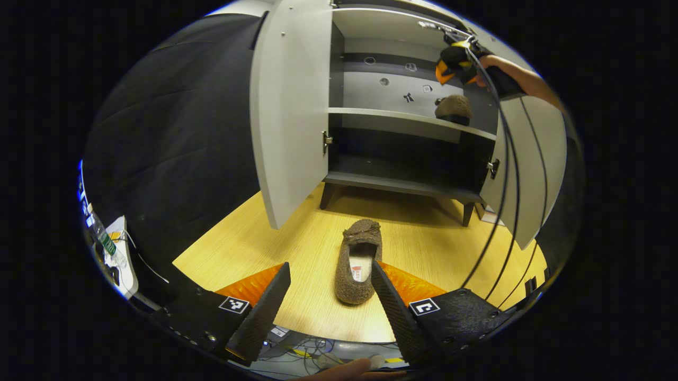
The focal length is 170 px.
Input: When you look at this photo, can you tell me which of the two, pixel (269, 308) or pixel (372, 308), is positioned farther away from the camera that took it?
Output: pixel (372, 308)
Input: How far back from the lens is pixel (406, 125)? (Unit: m)
Output: 0.554
Input: How far from the camera would you say pixel (447, 283) is? (Unit: m)
Output: 0.254
Input: How far is pixel (357, 70) from me, looking through this camera? (Unit: m)
Output: 0.464
